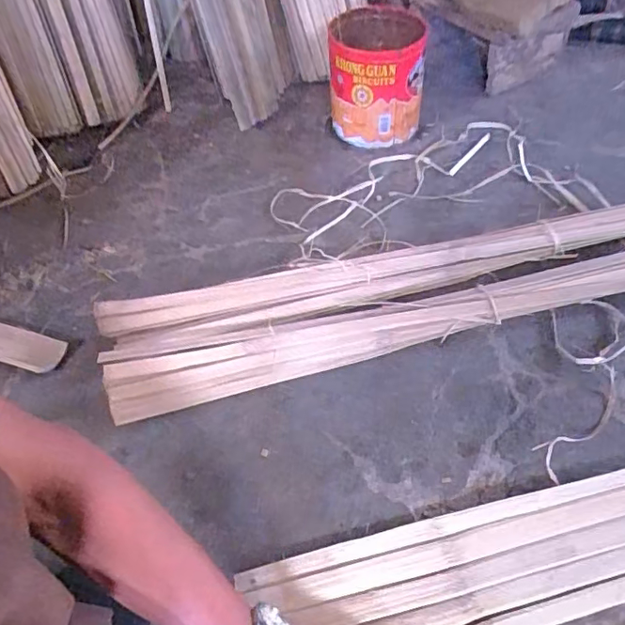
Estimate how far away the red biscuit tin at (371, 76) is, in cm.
84.8
